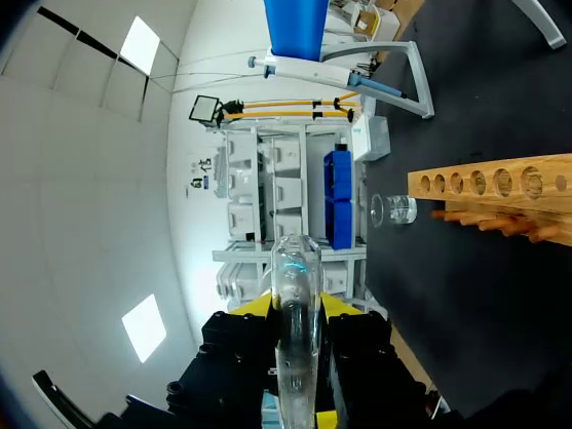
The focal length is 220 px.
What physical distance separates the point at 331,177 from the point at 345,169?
1.258ft

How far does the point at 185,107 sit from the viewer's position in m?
2.328

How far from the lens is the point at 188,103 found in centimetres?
232.0

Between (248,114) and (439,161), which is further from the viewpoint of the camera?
(248,114)

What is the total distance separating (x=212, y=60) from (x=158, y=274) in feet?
9.246

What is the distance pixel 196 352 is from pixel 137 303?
1.619m

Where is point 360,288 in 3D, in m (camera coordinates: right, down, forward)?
(0.789, 0.792, 2.108)

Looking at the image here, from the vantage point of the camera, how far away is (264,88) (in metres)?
2.241

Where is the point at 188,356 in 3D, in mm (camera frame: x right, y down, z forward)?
(-1487, 2099, 2474)

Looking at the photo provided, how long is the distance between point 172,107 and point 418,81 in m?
2.955

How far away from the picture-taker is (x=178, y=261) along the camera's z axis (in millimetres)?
2566

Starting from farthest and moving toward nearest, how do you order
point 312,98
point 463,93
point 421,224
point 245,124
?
point 312,98 > point 245,124 > point 421,224 > point 463,93

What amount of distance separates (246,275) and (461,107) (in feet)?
6.827

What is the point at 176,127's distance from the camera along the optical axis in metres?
2.365

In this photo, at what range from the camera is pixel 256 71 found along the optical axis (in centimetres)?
223.0

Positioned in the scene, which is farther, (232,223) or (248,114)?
(232,223)

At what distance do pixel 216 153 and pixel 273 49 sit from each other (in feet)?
7.621

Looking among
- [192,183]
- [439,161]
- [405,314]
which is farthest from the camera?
[192,183]

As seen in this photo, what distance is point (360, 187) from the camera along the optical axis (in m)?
2.156

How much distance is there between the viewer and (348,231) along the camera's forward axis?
179.1 cm

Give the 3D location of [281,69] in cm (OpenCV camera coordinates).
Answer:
(-0.8, -19.9, 24.9)

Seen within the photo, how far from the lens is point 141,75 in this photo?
5.273 feet

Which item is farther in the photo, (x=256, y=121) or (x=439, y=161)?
(x=256, y=121)
